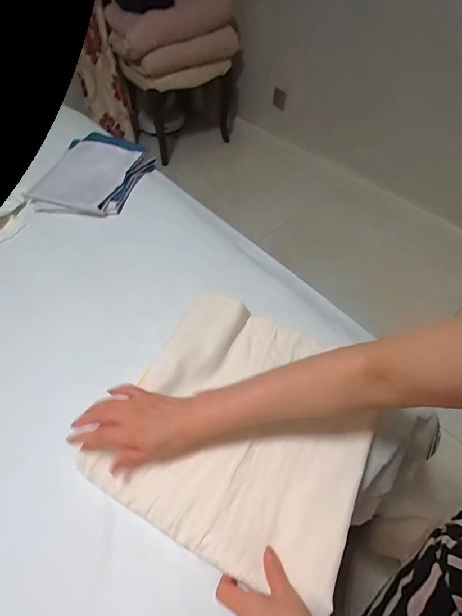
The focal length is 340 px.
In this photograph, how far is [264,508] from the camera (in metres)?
0.435

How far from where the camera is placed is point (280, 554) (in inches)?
16.10

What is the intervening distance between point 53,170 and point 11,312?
40.7cm

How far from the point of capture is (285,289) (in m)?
0.700

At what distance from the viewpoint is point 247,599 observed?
36.9cm

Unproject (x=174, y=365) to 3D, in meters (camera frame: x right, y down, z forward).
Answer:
(-0.090, 0.091, 0.541)

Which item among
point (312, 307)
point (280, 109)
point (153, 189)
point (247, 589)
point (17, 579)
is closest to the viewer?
point (247, 589)

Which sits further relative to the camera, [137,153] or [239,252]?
[137,153]

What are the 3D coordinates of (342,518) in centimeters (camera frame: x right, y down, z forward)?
(13.9, 26.3, 42.6)

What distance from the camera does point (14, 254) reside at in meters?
0.783

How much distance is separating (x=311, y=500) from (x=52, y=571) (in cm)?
34.3

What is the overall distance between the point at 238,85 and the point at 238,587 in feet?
7.666

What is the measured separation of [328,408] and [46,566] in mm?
414

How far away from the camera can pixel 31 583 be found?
1.401 ft

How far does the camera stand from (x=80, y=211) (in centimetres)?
80.7

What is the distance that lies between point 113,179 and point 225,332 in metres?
0.530

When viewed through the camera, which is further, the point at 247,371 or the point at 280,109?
the point at 280,109

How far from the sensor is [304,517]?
1.412 ft

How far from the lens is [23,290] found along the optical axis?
755 millimetres

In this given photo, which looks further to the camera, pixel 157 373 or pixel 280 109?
pixel 280 109

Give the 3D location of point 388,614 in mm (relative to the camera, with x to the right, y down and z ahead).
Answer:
(166, 322, 358)

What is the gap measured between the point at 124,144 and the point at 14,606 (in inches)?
36.81

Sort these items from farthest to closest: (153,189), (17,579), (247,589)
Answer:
(153,189), (17,579), (247,589)
